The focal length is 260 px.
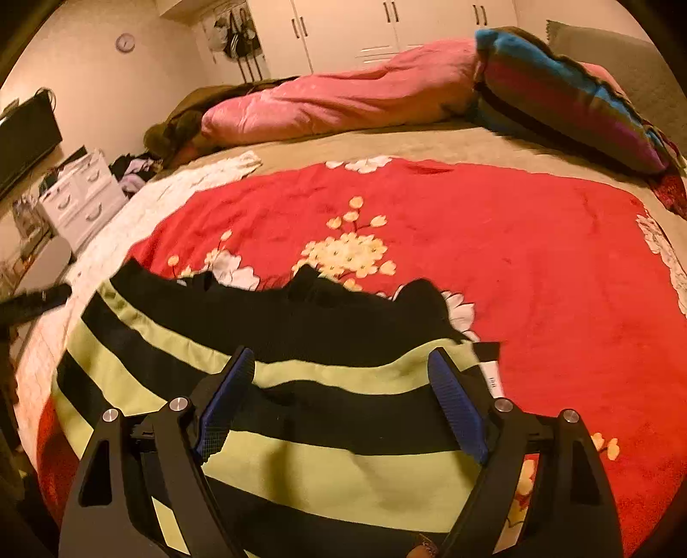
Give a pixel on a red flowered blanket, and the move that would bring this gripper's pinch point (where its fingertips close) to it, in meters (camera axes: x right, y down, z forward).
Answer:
[515, 266], offset (0.156, -0.050, 0.070)

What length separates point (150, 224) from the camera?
1.545ft

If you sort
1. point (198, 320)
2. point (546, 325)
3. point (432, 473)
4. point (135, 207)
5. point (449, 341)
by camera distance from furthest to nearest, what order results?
point (135, 207)
point (198, 320)
point (546, 325)
point (449, 341)
point (432, 473)

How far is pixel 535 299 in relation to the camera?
0.571ft

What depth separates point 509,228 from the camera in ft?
0.76

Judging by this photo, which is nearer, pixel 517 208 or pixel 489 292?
pixel 489 292

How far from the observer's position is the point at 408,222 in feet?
0.87

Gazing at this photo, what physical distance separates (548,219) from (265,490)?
1.166ft

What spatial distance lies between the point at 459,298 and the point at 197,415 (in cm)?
19.1

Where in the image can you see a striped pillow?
[571, 99]

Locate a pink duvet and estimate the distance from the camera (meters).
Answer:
[343,102], 0.527 meters

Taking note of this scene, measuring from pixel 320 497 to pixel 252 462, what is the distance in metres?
0.04

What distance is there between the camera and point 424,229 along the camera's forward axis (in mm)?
254

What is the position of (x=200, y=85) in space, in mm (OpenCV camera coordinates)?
(-1629, -2277, 2073)

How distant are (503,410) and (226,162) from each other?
77.1 centimetres

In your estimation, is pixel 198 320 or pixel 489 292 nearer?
pixel 489 292

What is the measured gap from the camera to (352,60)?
66.74 inches

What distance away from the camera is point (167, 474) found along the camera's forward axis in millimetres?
41

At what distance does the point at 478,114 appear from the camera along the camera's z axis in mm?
490

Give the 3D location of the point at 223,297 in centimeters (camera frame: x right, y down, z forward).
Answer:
(-11.2, 1.5, 23.3)
